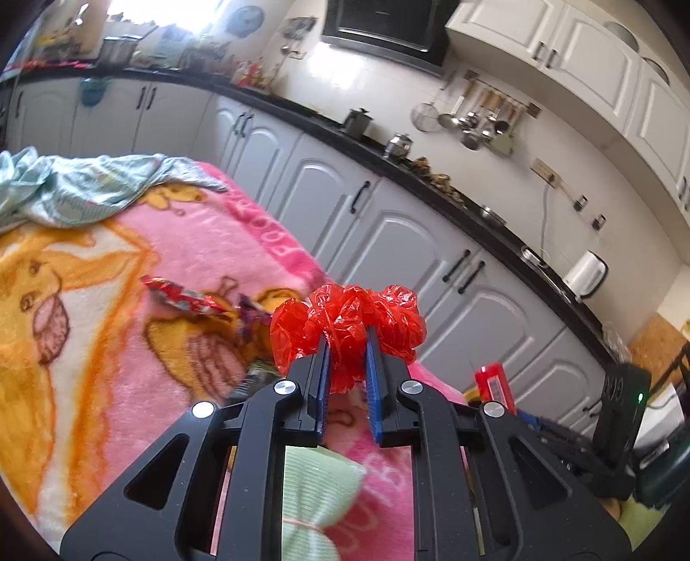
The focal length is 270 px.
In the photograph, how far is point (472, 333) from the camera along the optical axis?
31.23 inches

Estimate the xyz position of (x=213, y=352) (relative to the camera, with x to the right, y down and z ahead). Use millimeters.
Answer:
(-127, 75, 227)

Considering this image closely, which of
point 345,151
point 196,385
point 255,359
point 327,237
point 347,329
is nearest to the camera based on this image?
point 347,329

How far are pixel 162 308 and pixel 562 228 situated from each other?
1.480 m

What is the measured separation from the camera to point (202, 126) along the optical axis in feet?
4.199

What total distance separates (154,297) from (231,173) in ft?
3.906

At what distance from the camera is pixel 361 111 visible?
4.112 ft

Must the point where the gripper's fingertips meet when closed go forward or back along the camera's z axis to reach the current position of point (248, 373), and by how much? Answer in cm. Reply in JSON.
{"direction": "forward", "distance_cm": 9.2}

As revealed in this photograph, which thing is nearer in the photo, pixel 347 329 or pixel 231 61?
pixel 347 329

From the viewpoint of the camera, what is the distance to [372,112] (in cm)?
132.3

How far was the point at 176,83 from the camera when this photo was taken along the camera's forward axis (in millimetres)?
949

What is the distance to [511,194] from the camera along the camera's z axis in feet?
3.525

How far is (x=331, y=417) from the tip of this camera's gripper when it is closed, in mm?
150

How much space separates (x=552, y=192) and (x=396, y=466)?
135.3cm

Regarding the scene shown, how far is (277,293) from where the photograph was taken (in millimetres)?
339

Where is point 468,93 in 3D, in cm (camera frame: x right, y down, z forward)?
(64.6, -94.4, 103.5)

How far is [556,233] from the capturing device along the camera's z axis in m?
0.989

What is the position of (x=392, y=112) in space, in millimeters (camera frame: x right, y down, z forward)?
(266, -904, 1268)

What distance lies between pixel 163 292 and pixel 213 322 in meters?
0.063

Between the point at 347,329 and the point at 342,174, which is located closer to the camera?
the point at 347,329

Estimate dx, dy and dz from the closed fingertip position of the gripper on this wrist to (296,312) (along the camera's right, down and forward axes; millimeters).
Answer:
(-24, -15, 4)

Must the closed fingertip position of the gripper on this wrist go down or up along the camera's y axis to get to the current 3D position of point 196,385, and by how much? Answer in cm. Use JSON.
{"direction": "down", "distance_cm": 6.2}

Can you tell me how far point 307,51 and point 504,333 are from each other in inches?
82.18

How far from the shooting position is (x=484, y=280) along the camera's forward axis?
73.9cm

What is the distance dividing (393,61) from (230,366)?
1681 mm

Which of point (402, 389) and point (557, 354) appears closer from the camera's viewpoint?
point (402, 389)

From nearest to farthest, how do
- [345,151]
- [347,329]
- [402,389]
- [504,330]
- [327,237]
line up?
[402,389]
[347,329]
[504,330]
[345,151]
[327,237]
